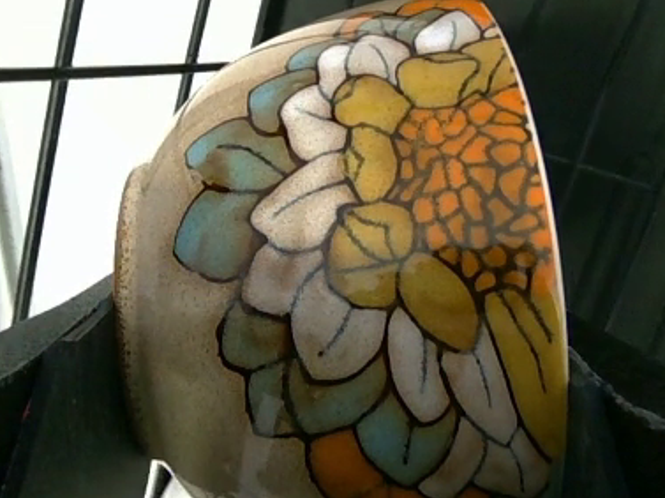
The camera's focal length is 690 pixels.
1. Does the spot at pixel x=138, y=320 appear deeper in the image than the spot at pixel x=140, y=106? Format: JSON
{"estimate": false}
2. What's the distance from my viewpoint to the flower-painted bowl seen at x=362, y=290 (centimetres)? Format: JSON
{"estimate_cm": 8.9}
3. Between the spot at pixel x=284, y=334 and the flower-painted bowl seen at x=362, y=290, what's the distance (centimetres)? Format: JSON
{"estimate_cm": 1.2}
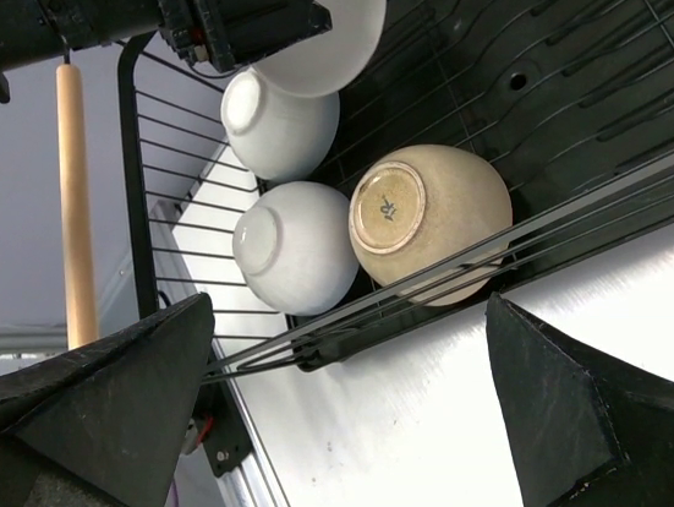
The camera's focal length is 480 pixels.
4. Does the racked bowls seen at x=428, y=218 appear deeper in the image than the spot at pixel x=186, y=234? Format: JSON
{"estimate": false}
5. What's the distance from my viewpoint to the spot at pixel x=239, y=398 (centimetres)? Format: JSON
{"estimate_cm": 56.7}
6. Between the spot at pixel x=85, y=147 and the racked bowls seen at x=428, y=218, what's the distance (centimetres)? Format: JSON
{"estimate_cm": 28.4}
